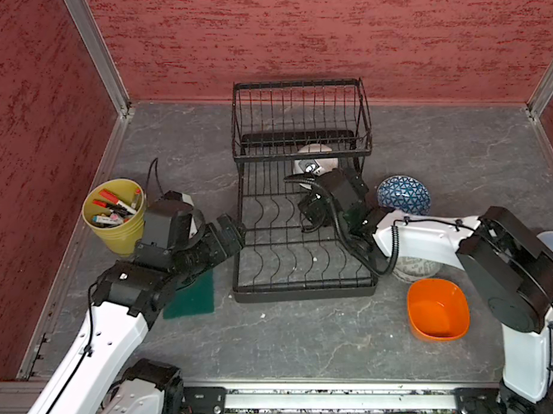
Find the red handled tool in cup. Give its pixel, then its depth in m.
(115, 206), 0.890 m
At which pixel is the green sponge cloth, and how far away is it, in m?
(195, 297), 0.878 m
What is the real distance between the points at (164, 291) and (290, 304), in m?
0.376
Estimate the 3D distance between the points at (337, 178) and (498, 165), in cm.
57.3
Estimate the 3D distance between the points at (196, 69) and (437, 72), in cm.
65.9
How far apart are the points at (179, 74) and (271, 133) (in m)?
0.320
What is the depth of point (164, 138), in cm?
116.2
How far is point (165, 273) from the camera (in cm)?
56.9
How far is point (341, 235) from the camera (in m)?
0.727
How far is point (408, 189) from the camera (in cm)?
98.0
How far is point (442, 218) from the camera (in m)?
0.612
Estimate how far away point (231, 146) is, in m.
0.799
